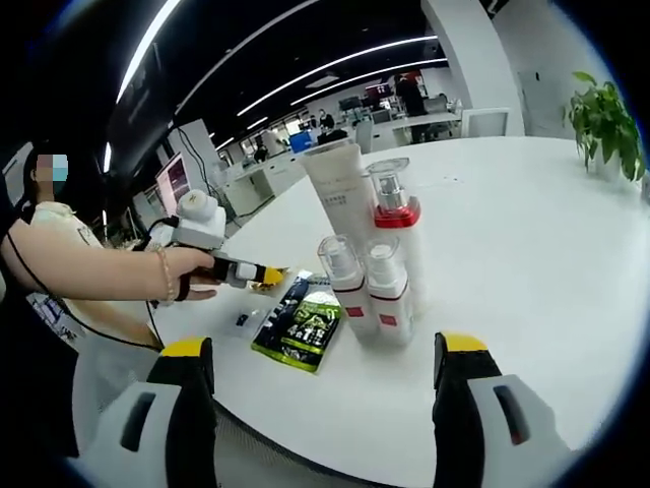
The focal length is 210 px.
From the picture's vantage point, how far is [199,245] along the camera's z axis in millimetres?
253

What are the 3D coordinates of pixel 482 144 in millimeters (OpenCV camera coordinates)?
(675, -420, 644)

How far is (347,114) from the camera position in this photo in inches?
175.13

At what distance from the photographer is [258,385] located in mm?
211

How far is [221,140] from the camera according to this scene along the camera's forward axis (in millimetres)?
4845

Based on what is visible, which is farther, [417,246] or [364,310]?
[364,310]

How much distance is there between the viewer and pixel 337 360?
212 millimetres

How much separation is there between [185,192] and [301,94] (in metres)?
5.484

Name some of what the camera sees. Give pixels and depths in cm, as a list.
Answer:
- white pump bottle [393, 244]: 14.9 cm
- green sachet [302, 325]: 26.9 cm
- tall white tube [339, 198]: 19.8 cm

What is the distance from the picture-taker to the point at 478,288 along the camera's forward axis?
20.8 cm

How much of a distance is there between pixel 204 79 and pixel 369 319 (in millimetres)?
4101

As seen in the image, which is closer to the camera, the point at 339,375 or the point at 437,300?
the point at 339,375

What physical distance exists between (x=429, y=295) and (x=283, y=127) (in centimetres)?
591.8

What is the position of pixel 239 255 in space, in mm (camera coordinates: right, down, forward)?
(-227, 30, 556)

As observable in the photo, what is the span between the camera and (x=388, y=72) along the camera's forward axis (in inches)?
151.01

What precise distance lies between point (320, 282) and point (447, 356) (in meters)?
0.266

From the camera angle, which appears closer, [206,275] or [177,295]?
[177,295]

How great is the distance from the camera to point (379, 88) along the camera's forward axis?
3868mm
